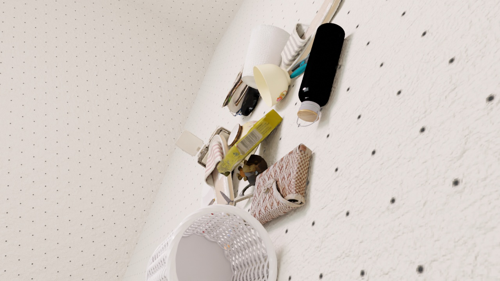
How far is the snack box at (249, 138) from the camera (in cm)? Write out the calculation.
Opposite edges: (218, 172), (278, 113)
Real size ≈ 20.8 cm
Size in the image = √((278 − 218)² + (172 − 113)²) = 84 px
Focal length ≈ 360 px
Distance = focal length × real size ÷ size in the image = 360 × 20.8 ÷ 84 = 89.1 cm
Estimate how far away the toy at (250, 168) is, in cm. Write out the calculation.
Opposite edges: (258, 155), (239, 179)
Real size ≈ 7.6 cm
Size in the image = √((258 − 239)² + (179 − 155)²) = 31 px
Distance = focal length × real size ÷ size in the image = 360 × 7.6 ÷ 31 = 88.3 cm
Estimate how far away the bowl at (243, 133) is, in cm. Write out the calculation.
Opposite edges: (228, 144), (252, 120)
Real size ≈ 10.0 cm
Size in the image = √((252 − 228)² + (144 − 120)²) = 34 px
Distance = focal length × real size ÷ size in the image = 360 × 10.0 ÷ 34 = 105.9 cm
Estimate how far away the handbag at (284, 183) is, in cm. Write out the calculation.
Opposite edges: (249, 212), (309, 168)
Real size ≈ 14.5 cm
Size in the image = √((309 − 249)² + (212 − 168)²) = 74 px
Distance = focal length × real size ÷ size in the image = 360 × 14.5 ÷ 74 = 70.5 cm
